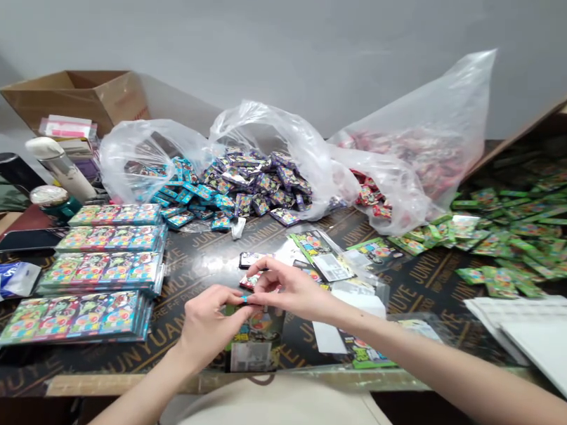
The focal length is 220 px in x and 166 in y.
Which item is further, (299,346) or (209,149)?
(209,149)

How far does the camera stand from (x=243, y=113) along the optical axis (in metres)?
0.537

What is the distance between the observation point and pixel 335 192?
0.674m

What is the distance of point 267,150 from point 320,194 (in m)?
0.328

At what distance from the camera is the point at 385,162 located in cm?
64.1

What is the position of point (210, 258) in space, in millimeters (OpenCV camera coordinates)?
(-177, 150, 501)

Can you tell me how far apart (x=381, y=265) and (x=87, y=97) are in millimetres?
982

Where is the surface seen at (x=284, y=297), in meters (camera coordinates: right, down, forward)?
(0.000, 0.137, 0.265)

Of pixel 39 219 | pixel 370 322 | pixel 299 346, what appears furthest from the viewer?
pixel 39 219

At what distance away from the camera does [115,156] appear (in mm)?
447

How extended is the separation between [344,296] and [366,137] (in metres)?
0.693

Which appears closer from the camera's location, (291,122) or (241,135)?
(291,122)

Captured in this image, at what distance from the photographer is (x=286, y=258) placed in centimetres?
54.5

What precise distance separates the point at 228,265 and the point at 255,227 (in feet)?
0.577

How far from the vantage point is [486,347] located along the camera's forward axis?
492 millimetres

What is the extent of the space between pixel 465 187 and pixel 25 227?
50.49 inches

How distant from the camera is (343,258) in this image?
59.5cm

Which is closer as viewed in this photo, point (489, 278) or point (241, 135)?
point (489, 278)

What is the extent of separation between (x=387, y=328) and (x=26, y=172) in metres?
0.822

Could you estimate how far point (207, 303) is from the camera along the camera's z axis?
0.233 meters

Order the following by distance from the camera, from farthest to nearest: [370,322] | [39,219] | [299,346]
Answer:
[39,219]
[299,346]
[370,322]

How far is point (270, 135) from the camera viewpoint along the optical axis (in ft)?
2.694

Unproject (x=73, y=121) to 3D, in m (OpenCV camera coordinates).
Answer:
(-0.613, -0.361, 0.552)
